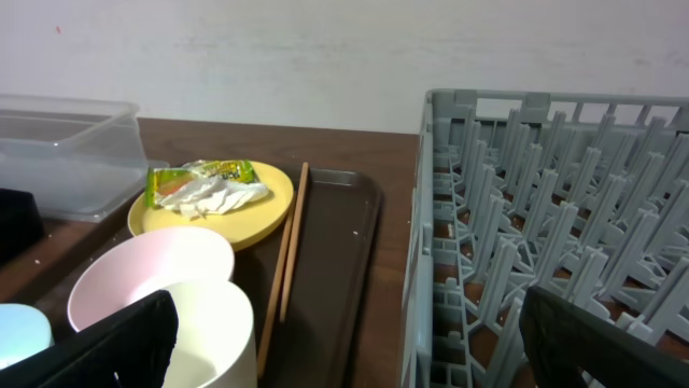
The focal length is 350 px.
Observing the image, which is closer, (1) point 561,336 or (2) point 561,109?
(1) point 561,336

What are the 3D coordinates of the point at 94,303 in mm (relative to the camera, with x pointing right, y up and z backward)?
(-188, -85, -264)

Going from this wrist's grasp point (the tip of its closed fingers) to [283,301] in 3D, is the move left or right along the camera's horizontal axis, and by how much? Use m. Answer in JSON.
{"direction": "left", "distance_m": 0.049}

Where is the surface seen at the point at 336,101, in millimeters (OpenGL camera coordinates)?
(-8, 155, -602)

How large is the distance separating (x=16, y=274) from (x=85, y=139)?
14.9 centimetres

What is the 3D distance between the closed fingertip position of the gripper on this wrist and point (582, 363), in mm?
55

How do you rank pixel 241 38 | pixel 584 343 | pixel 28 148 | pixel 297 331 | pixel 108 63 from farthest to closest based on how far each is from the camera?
pixel 108 63
pixel 241 38
pixel 28 148
pixel 297 331
pixel 584 343

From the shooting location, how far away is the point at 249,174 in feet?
1.500

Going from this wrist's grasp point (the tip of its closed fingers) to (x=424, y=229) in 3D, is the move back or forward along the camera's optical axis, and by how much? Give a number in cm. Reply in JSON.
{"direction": "forward", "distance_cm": 14.2}

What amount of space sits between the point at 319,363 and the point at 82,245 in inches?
11.13

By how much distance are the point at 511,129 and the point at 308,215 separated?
0.303 metres

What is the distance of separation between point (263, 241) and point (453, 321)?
204 millimetres

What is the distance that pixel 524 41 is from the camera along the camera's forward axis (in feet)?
1.632

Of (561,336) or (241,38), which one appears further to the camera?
(241,38)

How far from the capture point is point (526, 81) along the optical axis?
0.523 metres

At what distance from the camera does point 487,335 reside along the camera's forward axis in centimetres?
26.7

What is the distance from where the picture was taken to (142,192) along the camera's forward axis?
0.439 meters

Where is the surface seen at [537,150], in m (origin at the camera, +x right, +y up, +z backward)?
(0.195, 0.042, -0.345)

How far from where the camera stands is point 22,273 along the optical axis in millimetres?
344

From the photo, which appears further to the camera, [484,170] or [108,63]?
[108,63]

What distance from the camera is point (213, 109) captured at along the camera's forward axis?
0.661 m

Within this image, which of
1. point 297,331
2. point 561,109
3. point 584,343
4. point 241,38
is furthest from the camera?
point 241,38

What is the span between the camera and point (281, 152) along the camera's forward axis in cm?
55.5

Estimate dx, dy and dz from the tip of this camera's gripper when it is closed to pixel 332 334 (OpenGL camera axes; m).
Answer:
(-0.007, -0.078, -0.182)

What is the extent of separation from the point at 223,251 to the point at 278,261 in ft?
0.198

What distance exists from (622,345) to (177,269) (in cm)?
32.3

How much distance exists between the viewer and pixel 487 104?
0.487 metres
